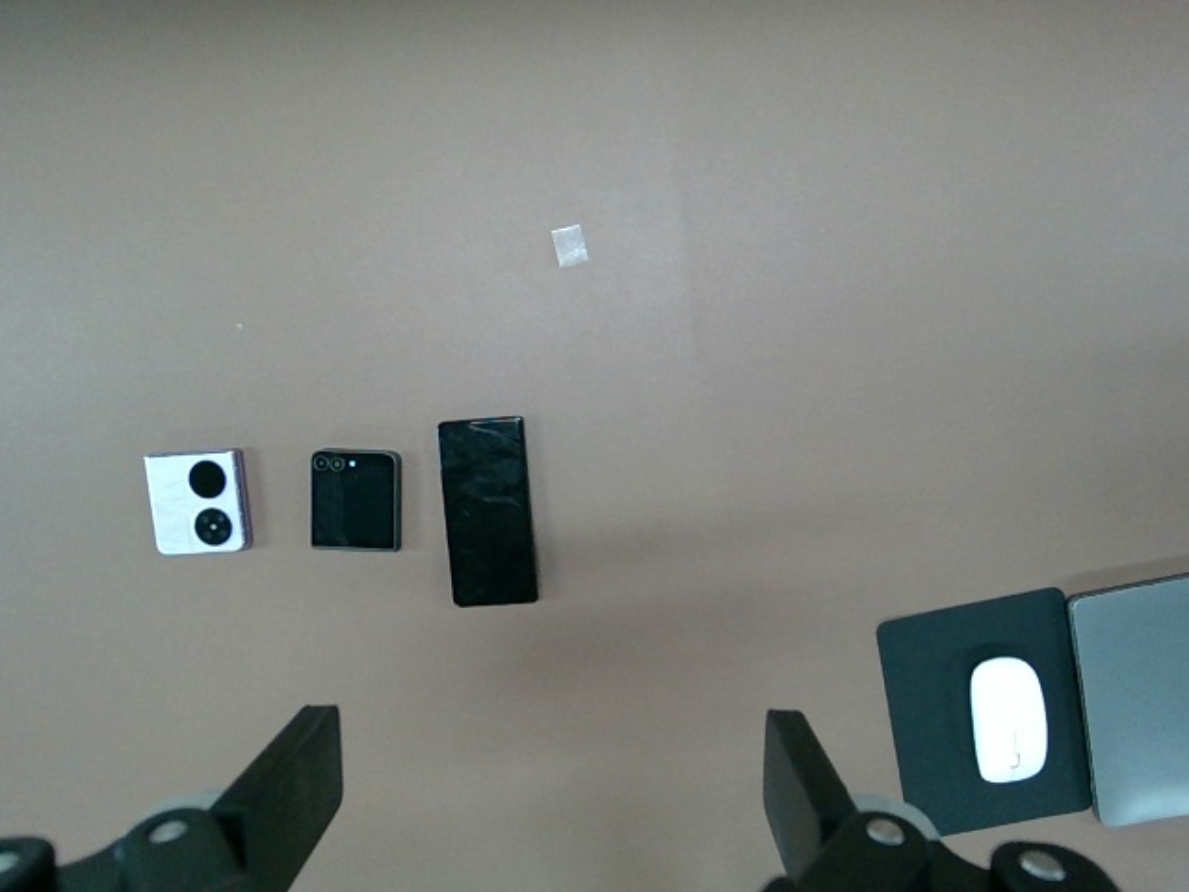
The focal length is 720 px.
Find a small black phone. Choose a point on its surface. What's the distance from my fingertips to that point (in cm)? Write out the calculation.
Where the fingertips would meet: at (555, 726), depth ≈ 16.4 cm
Small black phone: at (357, 482), depth ≈ 59.1 cm
Ahead = object depth − fingertip depth = 59.1 − 16.4 = 42.7 cm
Right of the fingertips ≈ -18.9 cm
Down from the fingertips ≈ -3.9 cm
Total distance = √(ahead² + right² + down²) = √(42.7² + (-18.9)² + (-3.9)²) = 46.9 cm
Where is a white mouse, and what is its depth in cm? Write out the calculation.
Position in the image: (1009, 716)
Opposite edges: (972, 723), (1044, 715)
Apparent size = √((1044 − 972)² + (723 − 715)²) = 72 px
Actual size ≈ 6.0 cm
Depth = focal length × actual size / apparent size = 720 × 6.0 / 72 = 60.0 cm
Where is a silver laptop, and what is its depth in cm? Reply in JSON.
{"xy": [1128, 630], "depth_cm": 60.4}
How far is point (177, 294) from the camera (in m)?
0.585
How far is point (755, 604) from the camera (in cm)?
61.2
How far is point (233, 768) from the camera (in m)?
0.633
